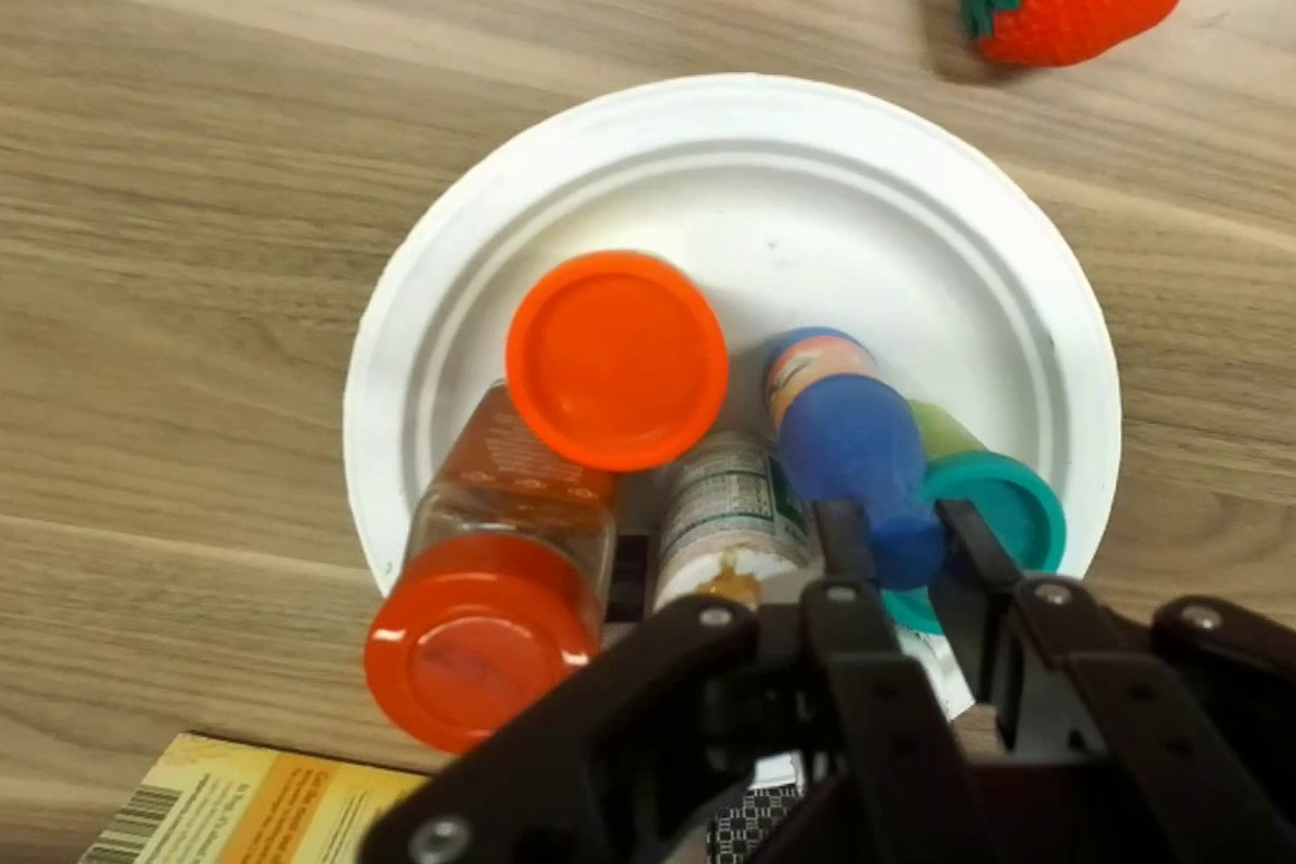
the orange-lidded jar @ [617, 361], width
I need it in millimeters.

50 millimetres

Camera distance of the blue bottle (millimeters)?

184 millimetres

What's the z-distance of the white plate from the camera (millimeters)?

216 millimetres

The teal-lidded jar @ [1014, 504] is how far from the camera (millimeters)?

199 millimetres

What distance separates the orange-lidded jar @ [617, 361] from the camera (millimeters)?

201 millimetres

